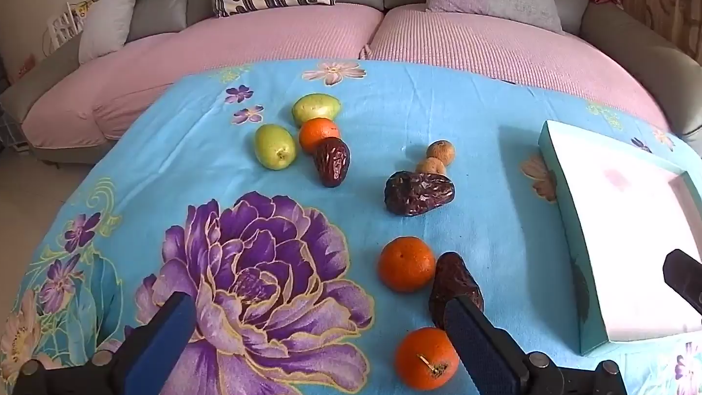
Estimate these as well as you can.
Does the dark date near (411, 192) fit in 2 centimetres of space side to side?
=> No
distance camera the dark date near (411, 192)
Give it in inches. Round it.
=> I'd say 8 inches.
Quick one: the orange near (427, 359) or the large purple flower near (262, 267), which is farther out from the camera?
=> The large purple flower is farther.
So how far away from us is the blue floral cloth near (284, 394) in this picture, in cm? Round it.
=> It's 15 centimetres away.
